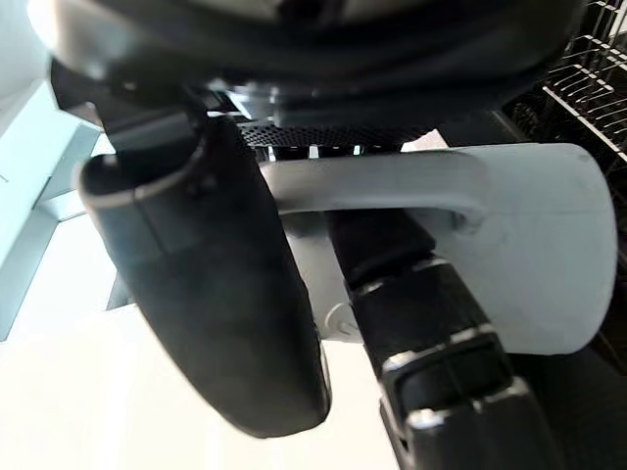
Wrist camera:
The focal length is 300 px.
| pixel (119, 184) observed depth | 4.9 cm |
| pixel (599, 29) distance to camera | 45.0 cm |
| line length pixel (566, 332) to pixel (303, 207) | 7.9 cm |
